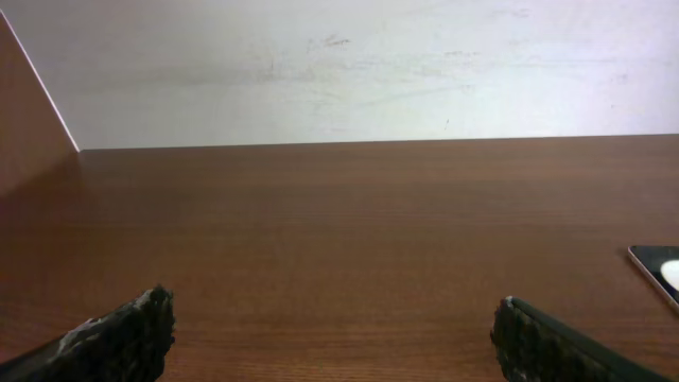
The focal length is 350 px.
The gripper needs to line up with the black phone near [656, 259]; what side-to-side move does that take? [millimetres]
right 308 millimetres
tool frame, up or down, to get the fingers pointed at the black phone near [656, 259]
down
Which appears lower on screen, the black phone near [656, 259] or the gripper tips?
the gripper tips
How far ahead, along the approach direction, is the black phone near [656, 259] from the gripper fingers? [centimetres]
approx. 19.9 centimetres
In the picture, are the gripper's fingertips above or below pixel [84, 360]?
above
